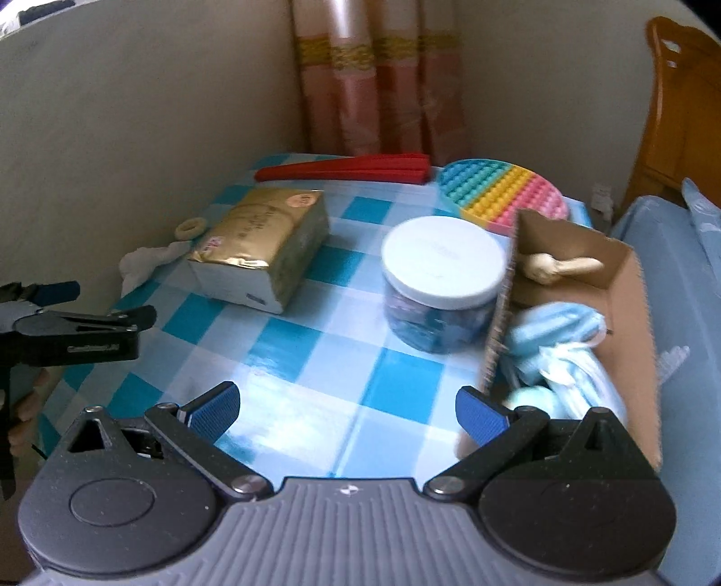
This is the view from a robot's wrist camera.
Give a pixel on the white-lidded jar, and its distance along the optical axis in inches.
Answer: (442, 289), 9.0 inches
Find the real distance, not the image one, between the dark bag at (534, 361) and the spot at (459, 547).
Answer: not in frame
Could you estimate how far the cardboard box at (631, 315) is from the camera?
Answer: 8.7 inches
